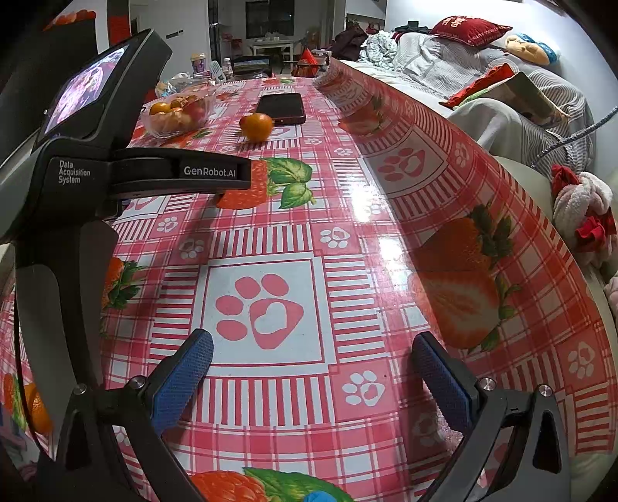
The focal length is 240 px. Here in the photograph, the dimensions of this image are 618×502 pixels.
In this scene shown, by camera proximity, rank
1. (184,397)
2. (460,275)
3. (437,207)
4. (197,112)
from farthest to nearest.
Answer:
1. (197,112)
2. (437,207)
3. (460,275)
4. (184,397)

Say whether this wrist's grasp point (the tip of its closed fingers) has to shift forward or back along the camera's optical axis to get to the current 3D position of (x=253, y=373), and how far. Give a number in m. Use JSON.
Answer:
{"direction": "back", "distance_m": 0.027}

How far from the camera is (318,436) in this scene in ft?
0.276

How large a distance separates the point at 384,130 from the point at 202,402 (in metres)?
0.287

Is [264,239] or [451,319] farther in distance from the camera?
[264,239]

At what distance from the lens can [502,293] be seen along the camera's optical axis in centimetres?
10.0

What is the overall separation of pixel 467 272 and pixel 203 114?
1.189 ft

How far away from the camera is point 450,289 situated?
0.122 meters

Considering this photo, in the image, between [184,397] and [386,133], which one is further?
[386,133]

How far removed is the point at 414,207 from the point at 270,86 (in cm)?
50.4

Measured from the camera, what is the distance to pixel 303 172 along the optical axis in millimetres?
199

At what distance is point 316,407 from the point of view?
0.093 metres

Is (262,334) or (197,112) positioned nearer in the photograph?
(262,334)

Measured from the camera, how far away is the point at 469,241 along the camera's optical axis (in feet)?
0.412

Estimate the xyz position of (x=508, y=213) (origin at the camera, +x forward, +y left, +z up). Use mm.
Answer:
(99, -112, 29)

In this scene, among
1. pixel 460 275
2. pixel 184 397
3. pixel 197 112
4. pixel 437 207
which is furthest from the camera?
pixel 197 112

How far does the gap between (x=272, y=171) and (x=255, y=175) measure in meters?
0.016

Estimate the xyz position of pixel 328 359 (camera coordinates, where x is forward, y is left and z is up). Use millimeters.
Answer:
(107, -8, -45)

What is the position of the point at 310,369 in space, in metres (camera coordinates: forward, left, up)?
(0.104, 0.000, -0.049)

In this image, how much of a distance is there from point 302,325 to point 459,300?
0.293ft

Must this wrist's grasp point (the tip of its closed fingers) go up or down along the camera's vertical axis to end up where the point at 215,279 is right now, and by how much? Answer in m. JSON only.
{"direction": "up", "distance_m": 0.027}

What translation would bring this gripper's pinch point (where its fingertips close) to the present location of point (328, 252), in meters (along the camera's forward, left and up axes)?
(0.017, -0.009, 0.044)

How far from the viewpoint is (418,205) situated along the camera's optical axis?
0.163 meters

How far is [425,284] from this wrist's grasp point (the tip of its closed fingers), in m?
0.071

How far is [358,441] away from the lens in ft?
0.269

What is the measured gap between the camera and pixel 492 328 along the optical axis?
98 millimetres

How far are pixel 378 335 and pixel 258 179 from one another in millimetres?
157
